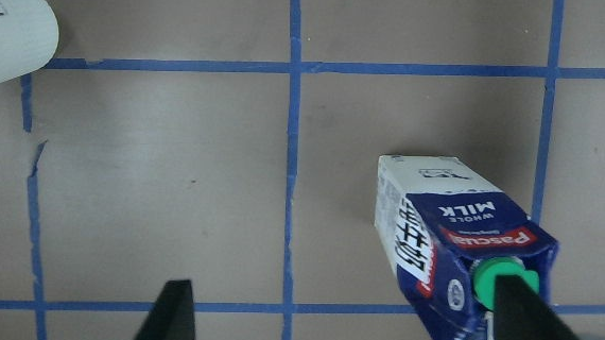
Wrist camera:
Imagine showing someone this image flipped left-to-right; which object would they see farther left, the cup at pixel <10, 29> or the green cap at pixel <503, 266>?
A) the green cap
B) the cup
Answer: A
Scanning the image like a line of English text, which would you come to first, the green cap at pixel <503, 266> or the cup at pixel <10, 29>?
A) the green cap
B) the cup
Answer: B
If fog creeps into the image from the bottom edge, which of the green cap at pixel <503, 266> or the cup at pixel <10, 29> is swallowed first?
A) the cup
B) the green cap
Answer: B
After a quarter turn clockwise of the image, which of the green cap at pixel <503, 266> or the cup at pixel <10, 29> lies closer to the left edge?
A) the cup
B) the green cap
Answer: B
